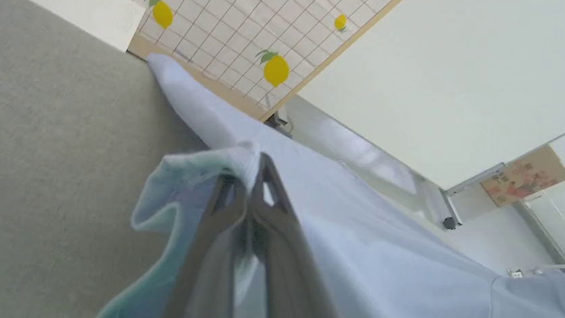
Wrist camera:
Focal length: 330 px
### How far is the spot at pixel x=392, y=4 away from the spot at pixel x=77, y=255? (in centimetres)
86.6 centimetres

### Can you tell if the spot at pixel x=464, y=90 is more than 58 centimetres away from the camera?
yes

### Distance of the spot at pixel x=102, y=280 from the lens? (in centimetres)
21.1 centimetres

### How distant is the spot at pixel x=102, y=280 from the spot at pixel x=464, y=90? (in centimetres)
139.0 centimetres

